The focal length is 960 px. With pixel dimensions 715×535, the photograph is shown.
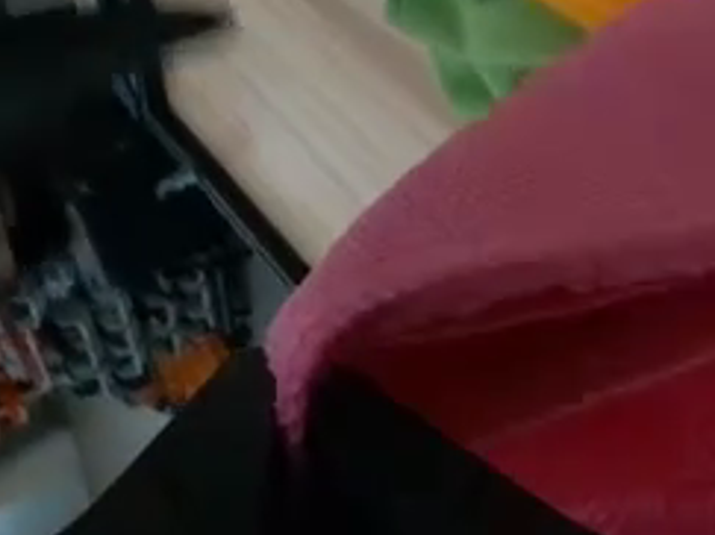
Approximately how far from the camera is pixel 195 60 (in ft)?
2.46

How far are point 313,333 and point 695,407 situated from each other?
7.6 cm

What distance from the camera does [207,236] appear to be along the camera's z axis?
3.00 metres

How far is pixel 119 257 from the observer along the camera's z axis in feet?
9.25

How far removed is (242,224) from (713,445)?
65.8cm

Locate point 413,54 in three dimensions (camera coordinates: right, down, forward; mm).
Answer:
(26, -109, 492)

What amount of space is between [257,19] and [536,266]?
0.55m

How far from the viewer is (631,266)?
0.11 meters

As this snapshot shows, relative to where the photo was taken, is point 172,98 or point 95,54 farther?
point 172,98

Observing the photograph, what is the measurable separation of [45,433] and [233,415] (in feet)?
15.72

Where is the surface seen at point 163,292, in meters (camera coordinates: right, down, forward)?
(-0.746, 0.094, 3.565)

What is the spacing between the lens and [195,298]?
372.2 cm

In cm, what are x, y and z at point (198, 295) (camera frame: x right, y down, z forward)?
(-63.6, 10.8, 371.7)

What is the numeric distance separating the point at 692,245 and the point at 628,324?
28mm

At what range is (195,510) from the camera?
6.6 centimetres

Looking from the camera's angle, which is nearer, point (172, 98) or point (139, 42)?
point (139, 42)

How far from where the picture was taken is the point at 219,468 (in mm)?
73

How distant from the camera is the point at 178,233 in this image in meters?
2.91

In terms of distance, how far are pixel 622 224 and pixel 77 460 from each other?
482.7cm

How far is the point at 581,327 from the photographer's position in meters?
0.14
